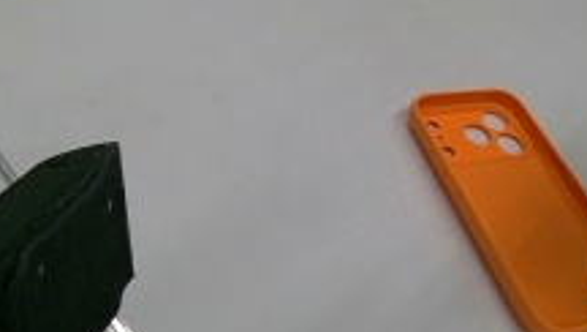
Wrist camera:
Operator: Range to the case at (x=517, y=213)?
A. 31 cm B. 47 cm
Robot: A. 31 cm
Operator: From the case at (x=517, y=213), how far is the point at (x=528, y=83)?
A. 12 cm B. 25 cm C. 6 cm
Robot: A. 12 cm
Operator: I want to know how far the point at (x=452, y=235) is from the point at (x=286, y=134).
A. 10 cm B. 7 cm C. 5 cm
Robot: A. 10 cm
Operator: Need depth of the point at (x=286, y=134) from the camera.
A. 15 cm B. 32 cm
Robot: B. 32 cm
